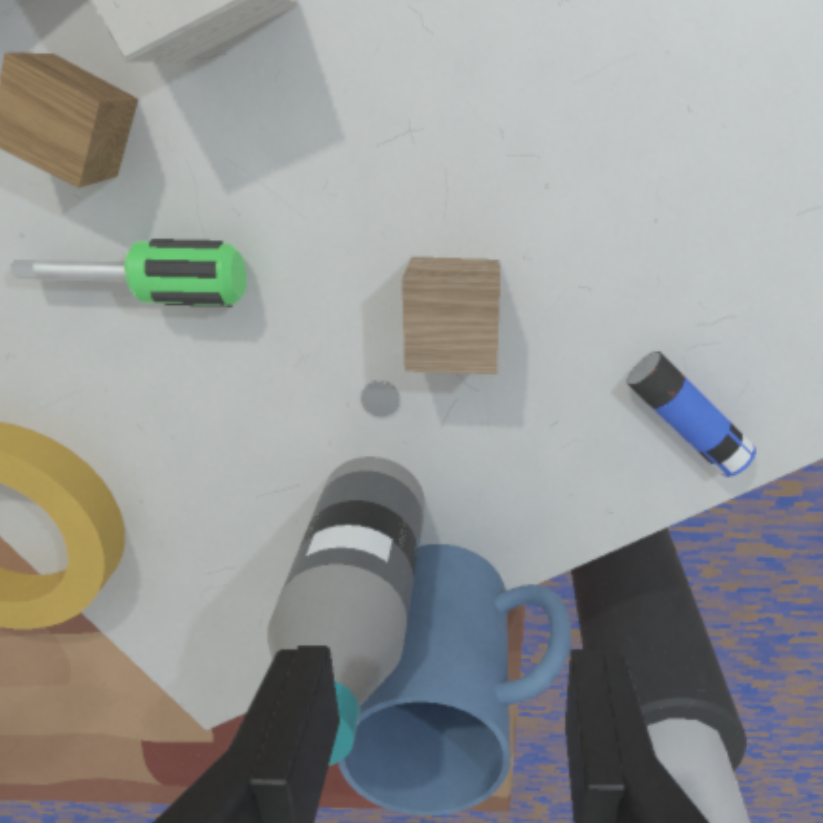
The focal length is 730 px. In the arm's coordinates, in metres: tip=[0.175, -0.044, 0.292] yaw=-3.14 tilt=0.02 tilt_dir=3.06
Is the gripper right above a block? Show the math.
Block: at (451, 316)
Spot straight below the gripper: (474, 348)
Offset right in the image ≈ -0.009 m
Offset up in the image ≈ 0.028 m
Image right, in the arm's axes = (cos(yaw), sin(yaw)) = (cos(-3.14), sin(-3.14)) = (-1.000, -0.002)
Image up, in the arm's axes = (-sin(yaw), cos(yaw)) = (0.002, -1.000)
Move = offset right × image right + offset up × image up = -0.009 × (-1.000, -0.002) + 0.028 × (0.002, -1.000) = (0.009, -0.028) m
New position = tip + move = (0.175, -0.044) + (0.009, -0.028) = (0.184, -0.072) m
Distance to move = √(0.009² + (-0.028)²) = 0.029 m
Lined up (within 0.02 m)? 0.029 ≥ 0.02, so no
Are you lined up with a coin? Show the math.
Coin: at (380, 398)
Spot straight below the gripper: (474, 348)
Offset right in the image ≈ -0.045 m
Offset up in the image ≈ -0.024 m
Image right, in the arm's axes = (cos(yaw), sin(yaw)) = (cos(-3.14), sin(-3.14)) = (-1.000, -0.002)
Image up, in the arm's axes = (-sin(yaw), cos(yaw)) = (0.002, -1.000)
Move = offset right × image right + offset up × image up = -0.045 × (-1.000, -0.002) + (-0.024) × (0.002, -1.000) = (0.045, 0.024) m
New position = tip + move = (0.175, -0.044) + (0.045, 0.024) = (0.220, -0.020) m
Distance to move = √(0.045² + 0.024²) = 0.051 m
Lined up (within 0.02 m)? 0.051 ≥ 0.02, so no
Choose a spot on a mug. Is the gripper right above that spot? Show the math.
Mug: at (451, 671)
Spot straight below the gripper: (474, 348)
Offset right in the image ≈ -0.008 m
Offset up in the image ≈ -0.112 m
Image right, in the arm's axes = (cos(yaw), sin(yaw)) = (cos(-3.14), sin(-3.14)) = (-1.000, -0.002)
Image up, in the arm's axes = (-sin(yaw), cos(yaw)) = (0.002, -1.000)
Move = offset right × image right + offset up × image up = -0.008 × (-1.000, -0.002) + (-0.112) × (0.002, -1.000) = (0.008, 0.112) m
New position = tip + move = (0.175, -0.044) + (0.008, 0.112) = (0.183, 0.068) m
Distance to move = √(0.008² + 0.112²) = 0.112 m
Lined up (within 0.02 m)? 0.112 ≥ 0.02, so no
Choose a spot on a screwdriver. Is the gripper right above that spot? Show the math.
Screwdriver: at (159, 272)
Spot straight below the gripper: (474, 348)
Offset right in the image ≈ -0.128 m
Offset up in the image ≈ 0.041 m
Image right, in the arm's axes = (cos(yaw), sin(yaw)) = (cos(-3.14), sin(-3.14)) = (-1.000, -0.002)
Image up, in the arm's axes = (-sin(yaw), cos(yaw)) = (0.002, -1.000)
Move = offset right × image right + offset up × image up = -0.128 × (-1.000, -0.002) + 0.041 × (0.002, -1.000) = (0.128, -0.041) m
New position = tip + move = (0.175, -0.044) + (0.128, -0.041) = (0.303, -0.085) m
Distance to move = √(0.128² + (-0.041)²) = 0.134 m
Lined up (within 0.02 m)? 0.134 ≥ 0.02, so no
